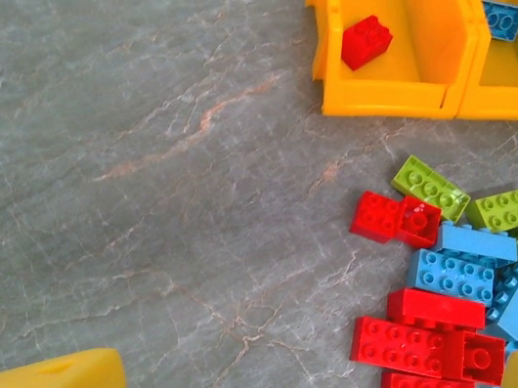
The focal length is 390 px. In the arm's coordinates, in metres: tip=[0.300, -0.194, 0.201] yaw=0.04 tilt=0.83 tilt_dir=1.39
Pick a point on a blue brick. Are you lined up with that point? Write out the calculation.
Blue brick: pixel (435, 273)
Spot straight below the gripper: (255, 367)
Offset right in the picture ≈ 0.134 m
Offset up in the picture ≈ 0.068 m
Picture right, in the arm's axes = (cos(yaw), sin(yaw)) = (cos(0.04), sin(0.04)) = (0.999, 0.040)
Picture up, in the arm's axes = (-sin(yaw), cos(yaw)) = (-0.040, 0.999)
Move = offset right × picture right + offset up × picture up = 0.134 × (0.999, 0.040) + 0.068 × (-0.040, 0.999) = (0.131, 0.073) m
New position = tip + move = (0.300, -0.194) + (0.131, 0.073) = (0.431, -0.121) m
Length of the move = √(0.131² + 0.073²) = 0.150 m
Lined up (within 0.02 m)? 0.150 ≥ 0.02, so no
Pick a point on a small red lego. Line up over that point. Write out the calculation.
Small red lego: pixel (385, 344)
Spot straight below the gripper: (255, 367)
Offset right in the picture ≈ 0.091 m
Offset up in the picture ≈ 0.015 m
Picture right, in the arm's axes = (cos(yaw), sin(yaw)) = (cos(0.04), sin(0.04)) = (0.999, 0.040)
Picture up, in the arm's axes = (-sin(yaw), cos(yaw)) = (-0.040, 0.999)
Move = offset right × picture right + offset up × picture up = 0.091 × (0.999, 0.040) + 0.015 × (-0.040, 0.999) = (0.090, 0.019) m
New position = tip + move = (0.300, -0.194) + (0.090, 0.019) = (0.390, -0.175) m
Length of the move = √(0.090² + 0.019²) = 0.092 m
Lined up before moving (within 0.02 m)? 0.092 ≥ 0.02, so no
